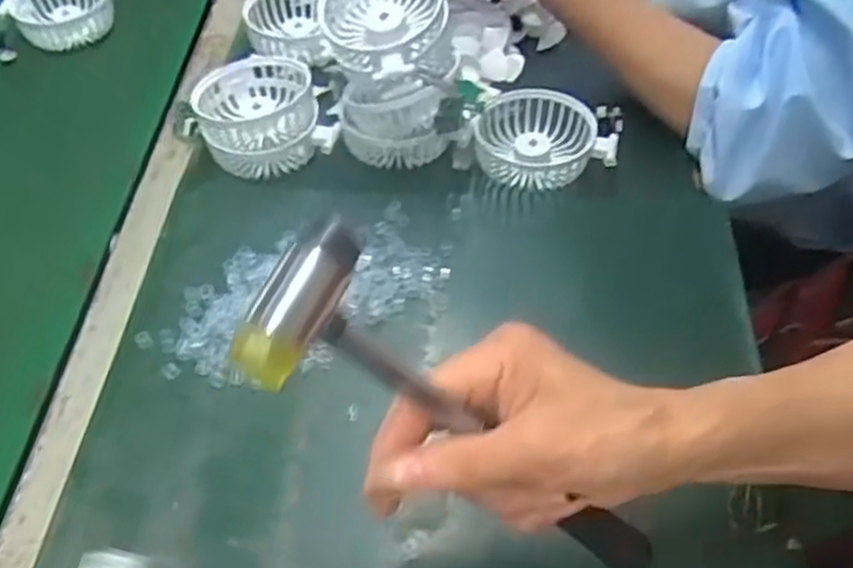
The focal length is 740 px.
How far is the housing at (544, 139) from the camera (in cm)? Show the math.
Endpoints: (472, 139), (618, 139)
True span ~ 11.2 cm
Span in pixels = 618 - 472 = 146 px
Distance = focal length * true span / span in pixels = 740 * 11.2 / 146 = 56.8 cm
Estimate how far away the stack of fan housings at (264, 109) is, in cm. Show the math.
Endpoints: (183, 122), (318, 122)
True span ~ 10.5 cm
Span in pixels = 318 - 183 = 135 px
Distance = focal length * true span / span in pixels = 740 * 10.5 / 135 = 57.6 cm
